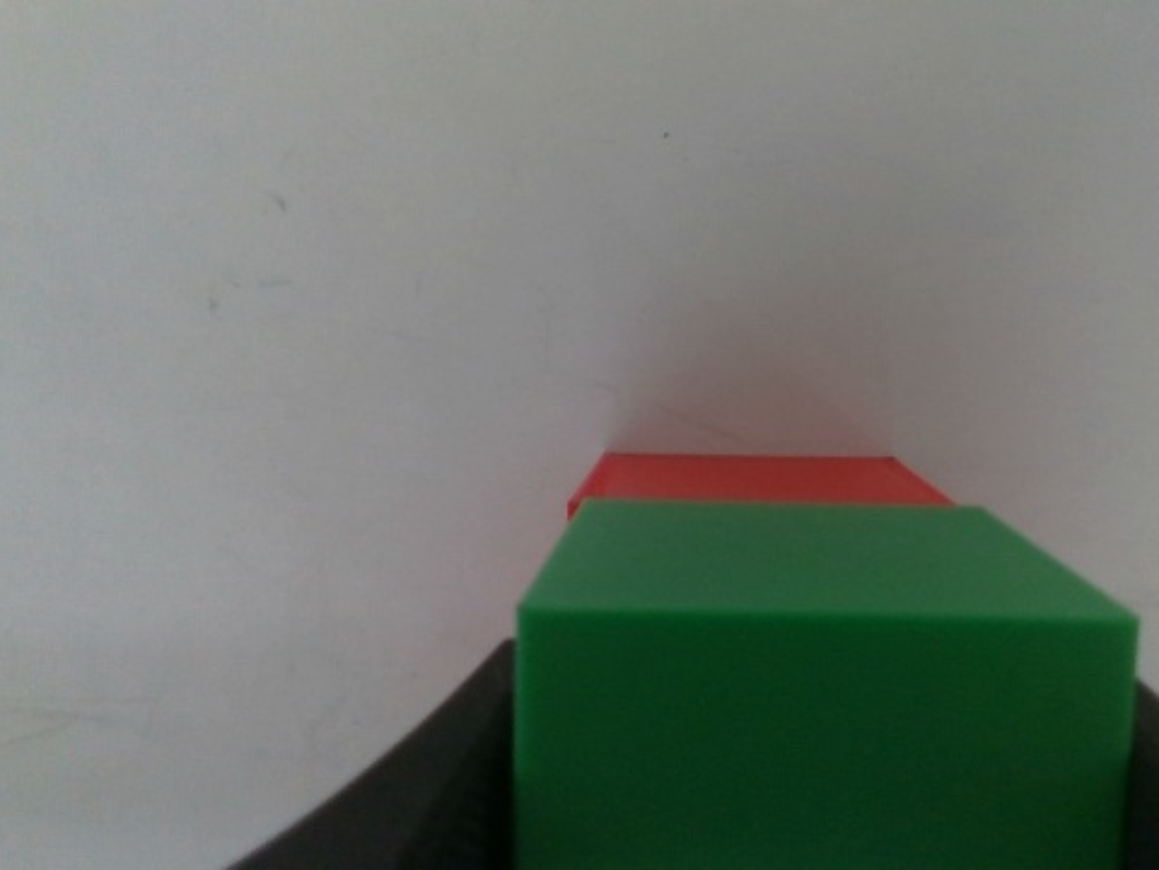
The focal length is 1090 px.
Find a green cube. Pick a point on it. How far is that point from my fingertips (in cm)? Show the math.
Where the fingertips would meet: pixel (793, 723), depth ~ 11.9 cm
Green cube: pixel (829, 702), depth ~ 9.6 cm
Forward = object depth - fingertip depth = 9.6 - 11.9 = -2.3 cm
Right of the fingertips ~ 0.2 cm
Down from the fingertips ~ -0.8 cm
Distance = sqrt(forward**2 + right**2 + down**2) = sqrt((-2.3)**2 + 0.2**2 + (-0.8)**2) = 2.4 cm
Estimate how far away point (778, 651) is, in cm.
9.6
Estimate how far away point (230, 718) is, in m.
0.18
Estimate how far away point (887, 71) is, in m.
0.17
